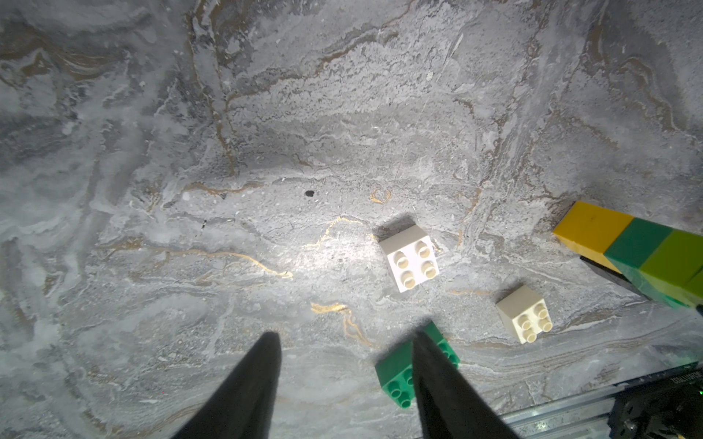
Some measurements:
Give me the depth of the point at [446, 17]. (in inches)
5.9 inches.

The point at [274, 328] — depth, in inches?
7.4 inches.

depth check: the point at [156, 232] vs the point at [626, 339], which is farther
The point at [626, 339].

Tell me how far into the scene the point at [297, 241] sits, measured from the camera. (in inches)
6.8 inches.

